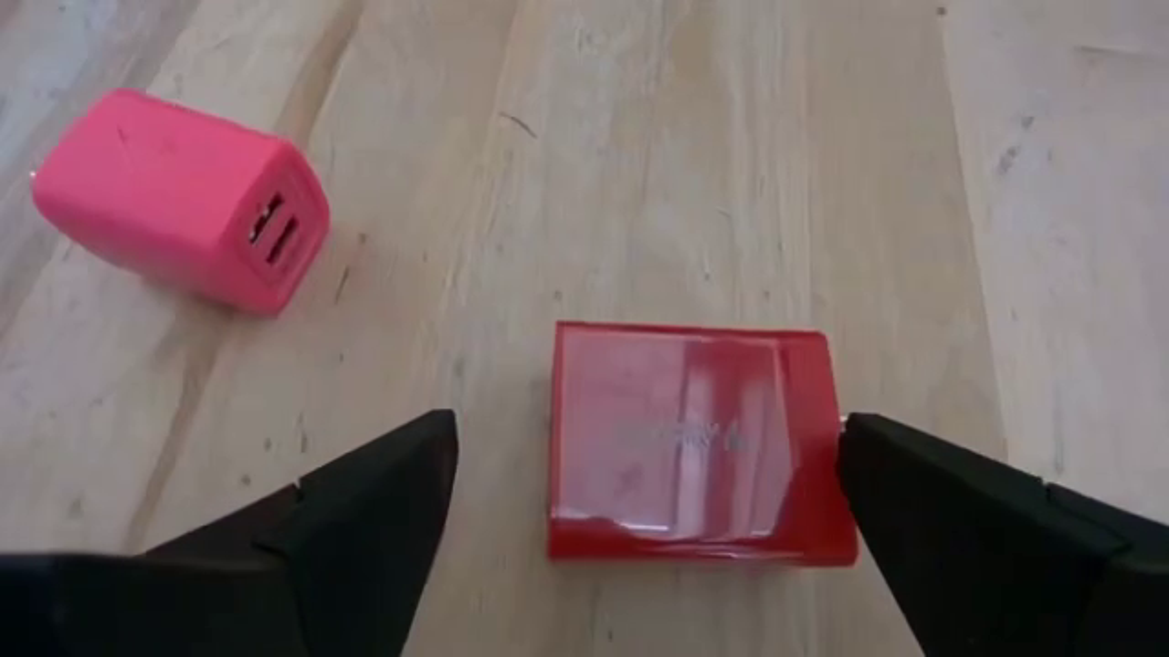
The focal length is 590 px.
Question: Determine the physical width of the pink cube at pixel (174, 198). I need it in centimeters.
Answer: Approximately 3.5 centimeters.

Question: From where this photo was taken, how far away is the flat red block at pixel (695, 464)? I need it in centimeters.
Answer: Looks like 10.5 centimeters.

